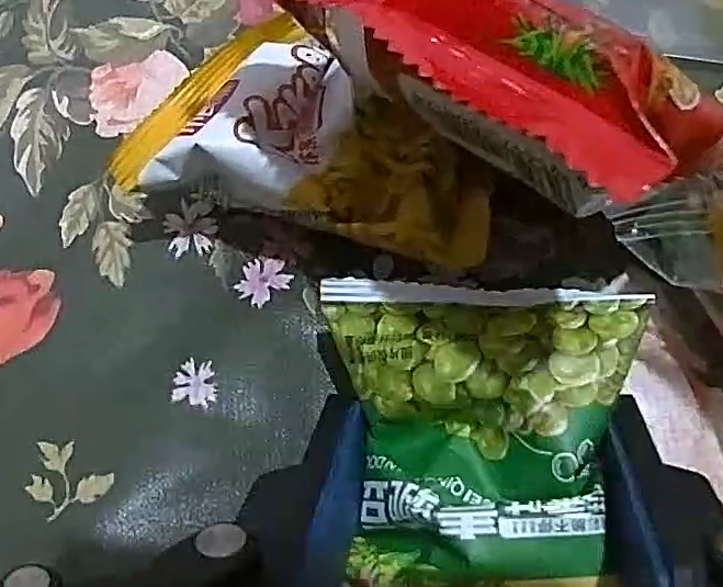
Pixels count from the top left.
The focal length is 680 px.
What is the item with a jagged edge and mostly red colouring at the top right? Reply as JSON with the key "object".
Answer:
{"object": "red snack packet"}
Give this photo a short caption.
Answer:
Gripper with snack packets on a floral surface
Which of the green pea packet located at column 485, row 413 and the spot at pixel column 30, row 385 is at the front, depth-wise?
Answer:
That's the green pea packet located at column 485, row 413.
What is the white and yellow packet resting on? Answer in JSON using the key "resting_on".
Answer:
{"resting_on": "a dark surface with a floral pattern"}
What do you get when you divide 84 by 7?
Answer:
Dividing 84 by 7 gives 12.
